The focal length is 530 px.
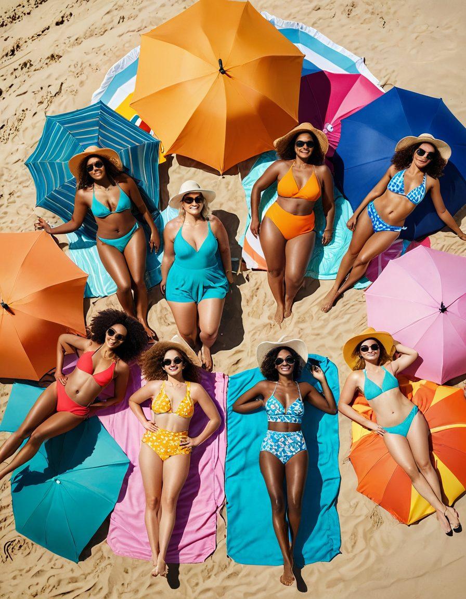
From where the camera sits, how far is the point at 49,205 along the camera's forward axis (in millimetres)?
7113

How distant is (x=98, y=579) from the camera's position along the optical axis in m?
6.20

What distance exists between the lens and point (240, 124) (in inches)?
267

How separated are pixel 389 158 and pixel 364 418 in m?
3.17

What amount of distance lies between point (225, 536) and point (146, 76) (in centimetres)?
581

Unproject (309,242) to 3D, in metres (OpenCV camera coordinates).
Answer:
(0.95, -0.71, 6.64)

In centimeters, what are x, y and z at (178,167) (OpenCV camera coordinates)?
(-78, -189, 764)

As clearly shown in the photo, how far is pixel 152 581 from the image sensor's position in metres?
6.15

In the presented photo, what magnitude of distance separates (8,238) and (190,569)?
4546mm

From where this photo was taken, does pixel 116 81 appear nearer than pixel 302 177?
No

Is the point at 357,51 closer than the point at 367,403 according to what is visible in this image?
No

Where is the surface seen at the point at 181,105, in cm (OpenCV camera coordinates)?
(-65, -247, 677)

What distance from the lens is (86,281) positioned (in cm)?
667

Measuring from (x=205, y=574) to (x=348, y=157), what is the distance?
17.5ft

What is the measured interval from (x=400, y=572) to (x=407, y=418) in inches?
66.7

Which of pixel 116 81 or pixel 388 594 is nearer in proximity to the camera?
pixel 388 594

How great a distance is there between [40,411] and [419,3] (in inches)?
305

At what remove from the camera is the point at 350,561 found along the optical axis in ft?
19.7

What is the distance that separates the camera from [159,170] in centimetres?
765

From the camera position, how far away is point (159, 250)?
7.27m

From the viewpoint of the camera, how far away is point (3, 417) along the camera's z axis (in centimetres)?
664
